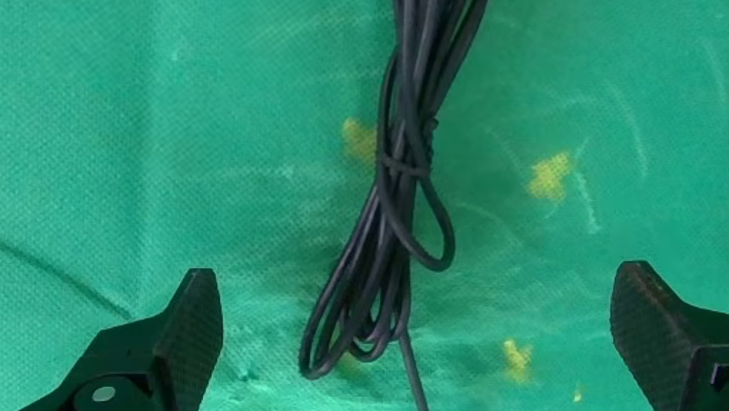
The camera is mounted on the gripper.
(1) Check whether pixel (125, 283) lies at a greater depth than pixel (658, 291).
A. Yes
B. No
Solution: A
(2) Are the camera and pixel (466, 104) separated by more than 40 centimeters?
A. Yes
B. No
Solution: B
(3) depth of pixel (419, 351)
A. 19.0 centimeters
B. 39.5 centimeters
C. 9.2 centimeters
Solution: A
(4) Please give distance of pixel (125, 283) from pixel (123, 313).
Solution: 0.9 centimeters
(5) Which is closer to the camera if you compare pixel (123, 313) and pixel (125, 378)?
A. pixel (123, 313)
B. pixel (125, 378)
Solution: B
(6) I need to know: is pixel (140, 87) over 11 centimeters from the camera?
A. No
B. Yes
Solution: B
(7) how far pixel (658, 291) from pixel (125, 378)
A. 21.8 centimeters
B. 44.9 centimeters
C. 10.6 centimeters
Solution: C
